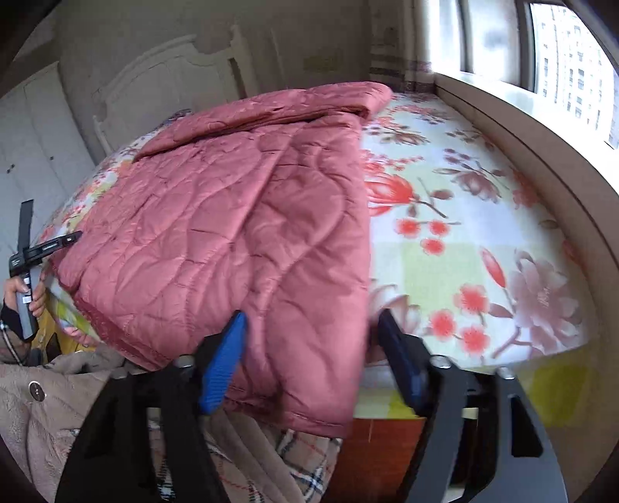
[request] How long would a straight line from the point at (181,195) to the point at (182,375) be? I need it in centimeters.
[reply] ~22.8 cm
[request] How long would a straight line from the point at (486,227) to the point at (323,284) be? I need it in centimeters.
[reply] ~14.0 cm
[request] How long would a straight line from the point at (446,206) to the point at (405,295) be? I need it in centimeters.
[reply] ~9.9 cm
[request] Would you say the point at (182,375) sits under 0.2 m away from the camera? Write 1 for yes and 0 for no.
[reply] 1
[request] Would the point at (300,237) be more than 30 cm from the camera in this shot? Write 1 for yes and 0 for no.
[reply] 0
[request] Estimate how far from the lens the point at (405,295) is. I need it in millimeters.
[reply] ~127 mm
